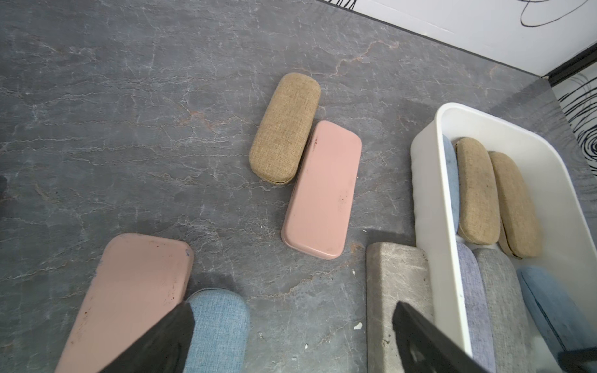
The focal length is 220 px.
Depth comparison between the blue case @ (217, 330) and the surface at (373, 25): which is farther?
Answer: surface at (373, 25)
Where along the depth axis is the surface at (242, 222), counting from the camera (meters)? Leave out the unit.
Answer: 0.249
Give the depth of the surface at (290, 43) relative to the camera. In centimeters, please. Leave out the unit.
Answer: 36.2
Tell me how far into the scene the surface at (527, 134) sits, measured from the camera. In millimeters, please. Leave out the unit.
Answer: 355
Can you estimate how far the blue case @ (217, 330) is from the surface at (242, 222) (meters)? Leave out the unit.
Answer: 0.100
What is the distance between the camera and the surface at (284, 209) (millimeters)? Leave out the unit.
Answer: 269
